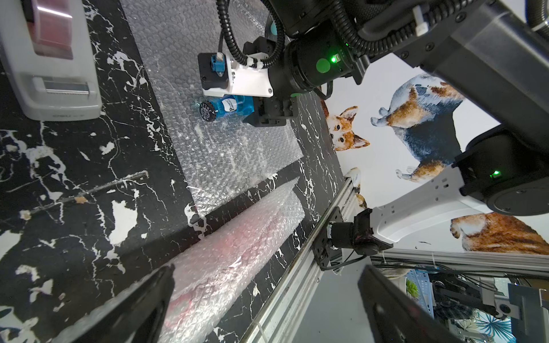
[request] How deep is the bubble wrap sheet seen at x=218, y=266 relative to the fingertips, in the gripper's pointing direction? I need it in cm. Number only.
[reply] 7.8
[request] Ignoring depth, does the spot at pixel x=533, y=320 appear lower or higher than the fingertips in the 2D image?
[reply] lower
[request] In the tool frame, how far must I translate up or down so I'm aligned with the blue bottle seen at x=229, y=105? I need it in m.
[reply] up 0.039
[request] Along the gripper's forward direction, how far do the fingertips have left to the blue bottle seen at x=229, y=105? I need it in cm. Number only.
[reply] 21.8
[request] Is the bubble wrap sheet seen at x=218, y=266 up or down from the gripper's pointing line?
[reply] down
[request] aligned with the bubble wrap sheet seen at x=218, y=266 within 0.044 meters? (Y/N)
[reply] N
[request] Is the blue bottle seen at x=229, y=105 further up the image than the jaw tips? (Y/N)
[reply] Y
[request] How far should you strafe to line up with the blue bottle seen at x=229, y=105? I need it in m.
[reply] left 0.054
